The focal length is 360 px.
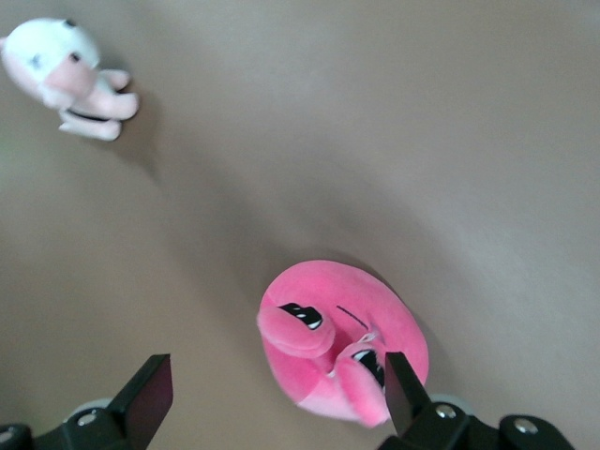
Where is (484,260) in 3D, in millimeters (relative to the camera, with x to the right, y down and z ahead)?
(203, 38, 402)

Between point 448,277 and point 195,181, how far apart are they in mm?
378

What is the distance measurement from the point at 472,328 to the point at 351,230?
0.178 meters

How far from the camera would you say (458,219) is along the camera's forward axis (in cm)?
41.4

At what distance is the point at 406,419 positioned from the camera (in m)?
0.118

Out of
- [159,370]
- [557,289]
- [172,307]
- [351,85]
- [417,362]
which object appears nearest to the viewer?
[159,370]

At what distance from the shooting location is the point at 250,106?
522mm

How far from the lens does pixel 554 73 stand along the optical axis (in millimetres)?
388

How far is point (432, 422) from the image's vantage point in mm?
99

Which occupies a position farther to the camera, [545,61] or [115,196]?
[115,196]

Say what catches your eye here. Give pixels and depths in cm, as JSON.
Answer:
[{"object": "toy", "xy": [347, 347], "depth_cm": 28.5}]

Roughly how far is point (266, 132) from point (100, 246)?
1.151ft

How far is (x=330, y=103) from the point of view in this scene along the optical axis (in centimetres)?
47.8

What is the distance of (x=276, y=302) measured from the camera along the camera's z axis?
1.211 feet

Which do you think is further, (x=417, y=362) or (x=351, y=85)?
(x=351, y=85)

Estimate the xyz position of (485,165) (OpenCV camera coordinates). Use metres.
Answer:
(0.207, -0.069, 0.407)

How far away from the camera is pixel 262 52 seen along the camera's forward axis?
1.708 ft

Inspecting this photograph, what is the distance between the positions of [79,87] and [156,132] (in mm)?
118
